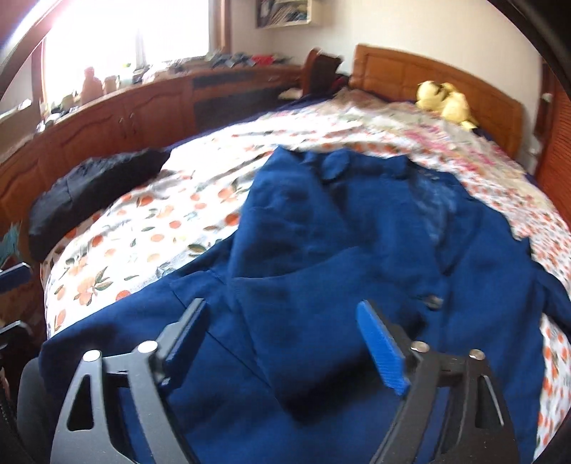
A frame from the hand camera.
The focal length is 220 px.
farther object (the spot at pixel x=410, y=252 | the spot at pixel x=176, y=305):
spot at pixel x=410, y=252
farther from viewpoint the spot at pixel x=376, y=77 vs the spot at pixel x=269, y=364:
spot at pixel x=376, y=77
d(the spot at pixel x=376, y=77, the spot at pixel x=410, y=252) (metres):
1.635
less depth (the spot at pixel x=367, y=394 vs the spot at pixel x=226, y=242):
spot at pixel x=367, y=394
